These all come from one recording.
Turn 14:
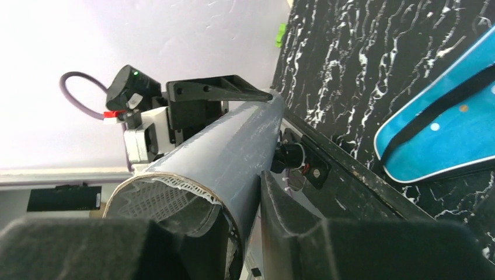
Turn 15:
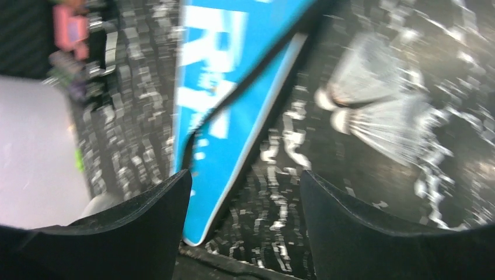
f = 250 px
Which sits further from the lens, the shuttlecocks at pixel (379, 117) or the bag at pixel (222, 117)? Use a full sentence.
Comparing the shuttlecocks at pixel (379, 117) and the bag at pixel (222, 117), the more distant object is the bag.
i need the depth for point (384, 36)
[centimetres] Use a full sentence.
Relative to the camera, point (384, 36) sits at a depth of 23.6 cm.
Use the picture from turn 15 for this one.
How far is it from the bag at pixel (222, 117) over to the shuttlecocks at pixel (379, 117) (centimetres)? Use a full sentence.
The distance separating the bag at pixel (222, 117) and the shuttlecocks at pixel (379, 117) is roughly 20.2 cm.
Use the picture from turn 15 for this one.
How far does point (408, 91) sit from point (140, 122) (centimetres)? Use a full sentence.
Point (140, 122) and point (408, 91) sit about 46.3 cm from each other.
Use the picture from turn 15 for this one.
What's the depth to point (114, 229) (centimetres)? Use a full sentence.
Point (114, 229) has a depth from the camera of 6.5 cm.
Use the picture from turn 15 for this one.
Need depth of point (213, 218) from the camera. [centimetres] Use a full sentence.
The camera is separated from point (213, 218) by 41.0 cm.
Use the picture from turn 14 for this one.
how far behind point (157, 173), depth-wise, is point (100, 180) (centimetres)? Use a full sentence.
Point (100, 180) is more remote from the camera than point (157, 173) by 66.5 cm.
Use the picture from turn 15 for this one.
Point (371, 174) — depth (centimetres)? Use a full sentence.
The image puts point (371, 174) at a depth of 26.7 cm.
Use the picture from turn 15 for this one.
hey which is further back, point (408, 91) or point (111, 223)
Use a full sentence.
Comparing point (111, 223) and point (408, 91), the more distant object is point (408, 91).
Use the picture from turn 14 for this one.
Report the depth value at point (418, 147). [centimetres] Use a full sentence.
The camera's distance to point (418, 147) comes out to 36.2 cm.
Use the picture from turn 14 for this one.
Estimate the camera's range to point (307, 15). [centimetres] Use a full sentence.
The image puts point (307, 15) at a depth of 63.2 cm.
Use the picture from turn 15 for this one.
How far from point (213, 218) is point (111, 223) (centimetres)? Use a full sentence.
Measured point to point, point (111, 223) and point (213, 218) are 35.3 cm apart.
